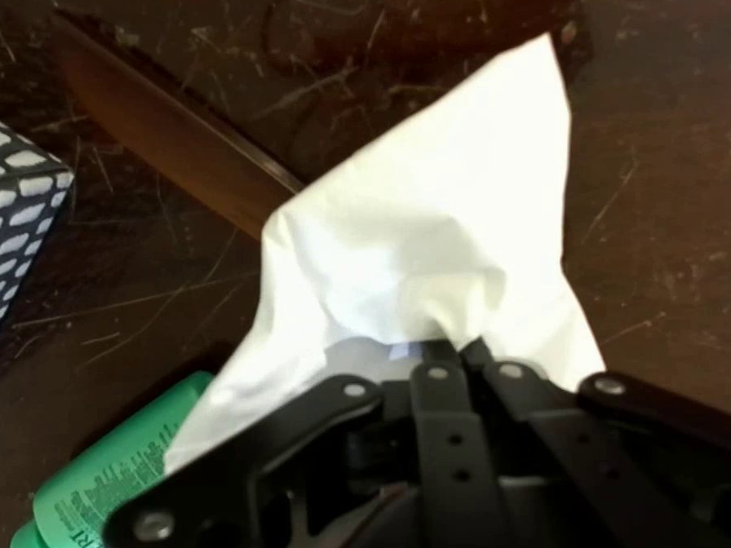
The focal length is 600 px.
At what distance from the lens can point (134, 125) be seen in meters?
0.174

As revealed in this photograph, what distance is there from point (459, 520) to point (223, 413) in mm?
81

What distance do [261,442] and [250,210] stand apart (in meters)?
0.091

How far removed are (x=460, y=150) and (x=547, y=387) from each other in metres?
0.054

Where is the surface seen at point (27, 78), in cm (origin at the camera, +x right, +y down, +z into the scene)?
(-10.0, -5.8, 17.2)

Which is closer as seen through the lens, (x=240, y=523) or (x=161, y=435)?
(x=240, y=523)

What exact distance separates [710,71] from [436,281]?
99 millimetres

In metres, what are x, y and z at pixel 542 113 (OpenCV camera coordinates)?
(0.040, -0.037, 0.139)

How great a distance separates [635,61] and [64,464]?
227 mm

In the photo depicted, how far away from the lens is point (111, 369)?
0.200 meters

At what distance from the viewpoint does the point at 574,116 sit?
17.2cm

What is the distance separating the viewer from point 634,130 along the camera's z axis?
17.3cm

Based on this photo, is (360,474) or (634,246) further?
(634,246)

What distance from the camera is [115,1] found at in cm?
16.5

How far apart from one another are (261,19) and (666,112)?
11.6 centimetres

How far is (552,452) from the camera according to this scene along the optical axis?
0.096m

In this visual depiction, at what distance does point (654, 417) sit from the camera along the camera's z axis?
0.371 feet

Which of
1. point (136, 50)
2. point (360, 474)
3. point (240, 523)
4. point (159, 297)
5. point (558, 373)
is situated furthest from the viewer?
point (159, 297)

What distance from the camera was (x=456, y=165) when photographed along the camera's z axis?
135mm

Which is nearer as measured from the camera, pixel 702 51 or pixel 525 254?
pixel 525 254

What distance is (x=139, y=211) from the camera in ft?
0.599

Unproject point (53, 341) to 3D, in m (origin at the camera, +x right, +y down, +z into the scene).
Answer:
(-0.105, 0.023, 0.197)

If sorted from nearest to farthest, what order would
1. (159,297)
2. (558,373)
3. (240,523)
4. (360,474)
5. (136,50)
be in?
(240,523), (360,474), (558,373), (136,50), (159,297)
